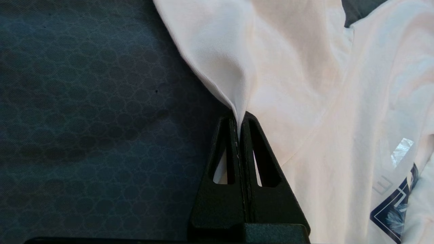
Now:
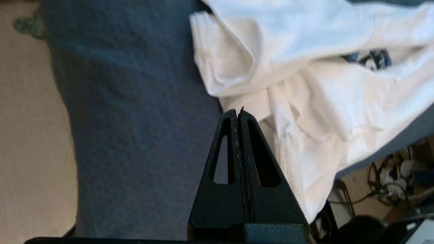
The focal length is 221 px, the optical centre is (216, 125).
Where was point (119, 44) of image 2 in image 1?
out of view
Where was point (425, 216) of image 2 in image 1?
out of view
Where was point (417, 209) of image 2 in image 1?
out of view
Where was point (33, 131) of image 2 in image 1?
out of view
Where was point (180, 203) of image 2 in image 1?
out of view
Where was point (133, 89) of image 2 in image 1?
out of view
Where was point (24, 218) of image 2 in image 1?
out of view
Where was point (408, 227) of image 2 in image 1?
out of view
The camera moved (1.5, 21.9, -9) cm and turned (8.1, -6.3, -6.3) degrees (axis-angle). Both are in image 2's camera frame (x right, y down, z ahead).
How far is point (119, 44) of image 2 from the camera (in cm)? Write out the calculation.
Same point in image 1: out of view, so can't triangulate
Depth: about 17.7 cm
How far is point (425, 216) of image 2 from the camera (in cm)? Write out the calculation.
Same point in image 1: out of view, so can't triangulate
Depth: about 41.4 cm
